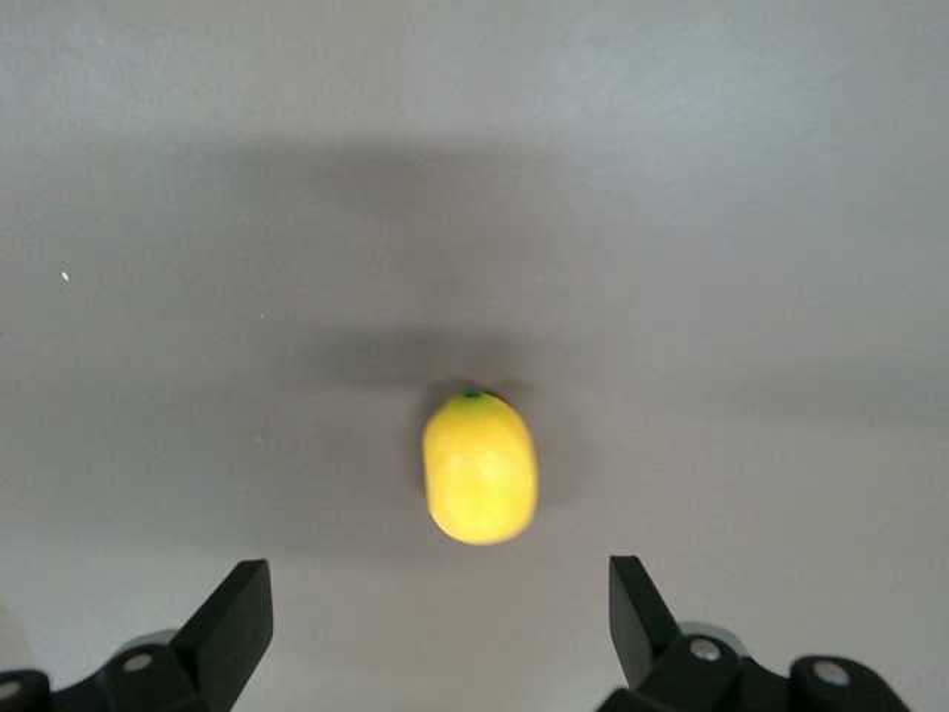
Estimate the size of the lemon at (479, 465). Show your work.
True size ≈ 8.5 cm
Edges: (474, 390), (486, 544)
Size in pixels = √((486 − 474)² + (544 − 390)²) = 154 px
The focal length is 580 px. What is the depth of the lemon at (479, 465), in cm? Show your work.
Distance from the camera = focal length × true size / size in pixels = 580 × 8.5 / 154 = 32.0 cm
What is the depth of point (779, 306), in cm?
31.1
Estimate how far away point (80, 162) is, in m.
0.31
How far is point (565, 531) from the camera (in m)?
0.38
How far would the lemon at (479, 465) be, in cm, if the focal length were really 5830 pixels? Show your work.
Distance from the camera = focal length × true size / size in pixels = 5830 × 8.5 / 154 = 321.8 cm
